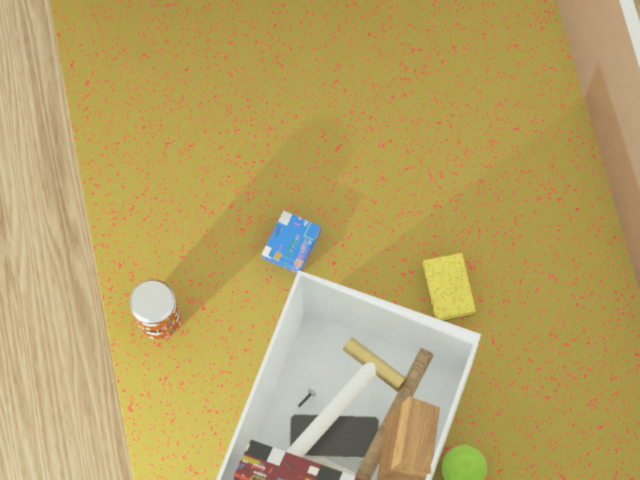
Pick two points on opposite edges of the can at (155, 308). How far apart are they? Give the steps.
True size: about 6.9 cm
Opposite edges: (135, 317), (175, 300)
Size in pixels = sqrt((175 - 135)^2 + (317 - 300)^2) = 43 px
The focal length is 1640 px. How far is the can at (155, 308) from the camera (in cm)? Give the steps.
Distance from the camera = focal length * true size / size in pixels = 1640 * 6.9 / 43 = 263.2 cm
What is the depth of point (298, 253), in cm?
278.2
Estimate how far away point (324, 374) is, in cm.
273.9
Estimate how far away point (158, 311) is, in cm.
266.7
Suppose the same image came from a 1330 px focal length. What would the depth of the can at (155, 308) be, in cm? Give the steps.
Distance from the camera = focal length * true size / size in pixels = 1330 * 6.9 / 43 = 213.4 cm
